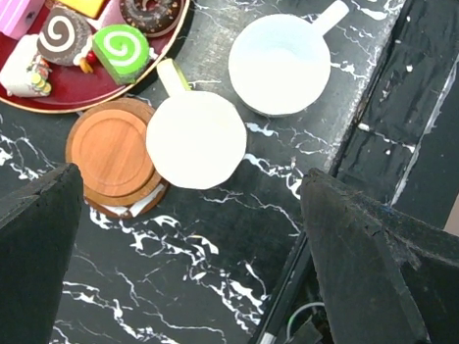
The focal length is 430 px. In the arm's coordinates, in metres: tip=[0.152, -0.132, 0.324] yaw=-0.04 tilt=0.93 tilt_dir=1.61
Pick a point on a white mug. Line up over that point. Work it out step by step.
White mug: at (280, 55)
Where the gripper would land: (218, 156)
Error right in the image ≈ 0.054 m
Error up in the image ≈ 0.089 m
Image right, in the arm's axes = (cos(yaw), sin(yaw)) = (cos(-0.04), sin(-0.04)) = (0.999, -0.040)
Image up, in the arm's axes = (-sin(yaw), cos(yaw)) = (0.040, 0.999)
Move = error right · image right + error up · image up = 0.054 · (0.999, -0.040) + 0.089 · (0.040, 0.999) = (0.058, 0.087) m
New position = tip + move = (0.152, -0.132) + (0.058, 0.087) = (0.210, -0.045) m
Length of the move = √(0.058² + 0.087²) = 0.105 m
Lined up already (within 0.02 m)? 0.105 ≥ 0.02, so no
